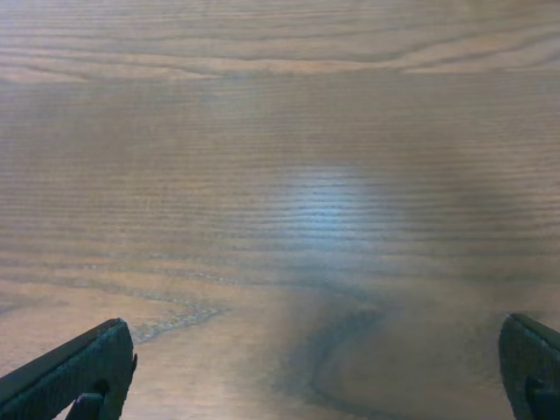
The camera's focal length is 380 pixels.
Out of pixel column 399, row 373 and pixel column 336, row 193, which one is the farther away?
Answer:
pixel column 336, row 193
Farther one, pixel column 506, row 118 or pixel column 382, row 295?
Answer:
pixel column 506, row 118
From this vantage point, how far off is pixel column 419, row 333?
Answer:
approximately 7.0 inches
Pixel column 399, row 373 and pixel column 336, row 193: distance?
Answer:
approximately 4.1 inches
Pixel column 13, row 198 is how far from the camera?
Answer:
approximately 10.0 inches
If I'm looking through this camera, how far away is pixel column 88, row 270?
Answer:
approximately 8.6 inches
